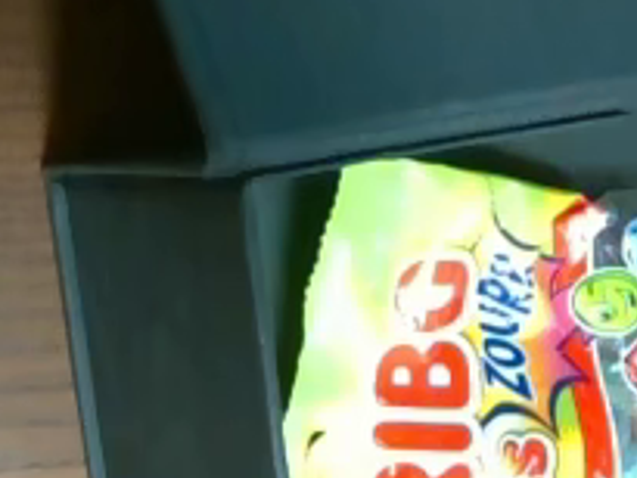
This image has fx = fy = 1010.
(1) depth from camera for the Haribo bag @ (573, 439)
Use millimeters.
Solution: 251mm
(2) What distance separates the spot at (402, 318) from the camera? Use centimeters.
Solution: 23.2cm
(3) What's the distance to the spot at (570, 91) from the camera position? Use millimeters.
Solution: 165mm
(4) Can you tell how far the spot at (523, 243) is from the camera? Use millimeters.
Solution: 248mm
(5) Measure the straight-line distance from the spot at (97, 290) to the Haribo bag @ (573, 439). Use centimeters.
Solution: 12.5cm
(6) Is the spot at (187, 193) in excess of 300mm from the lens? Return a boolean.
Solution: False
